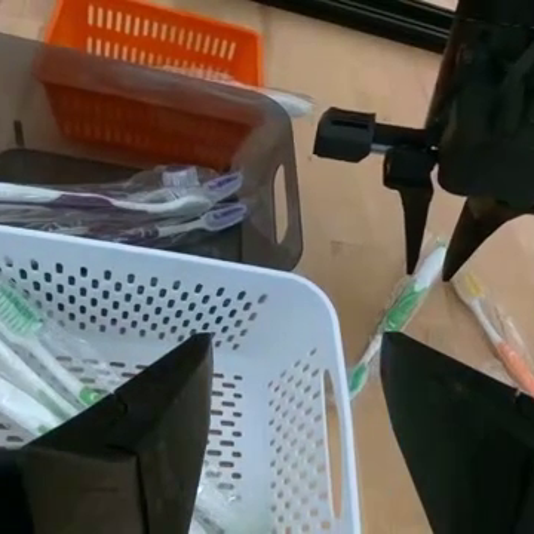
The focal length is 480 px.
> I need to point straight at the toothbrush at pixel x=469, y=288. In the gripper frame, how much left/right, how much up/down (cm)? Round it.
In the tool frame, pointing the fingers straight at the toothbrush at pixel x=469, y=288 calls for a shift of 16 centimetres to the right and 9 centimetres down.
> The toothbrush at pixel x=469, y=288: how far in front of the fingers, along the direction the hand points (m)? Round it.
I'd say 0.25 metres.
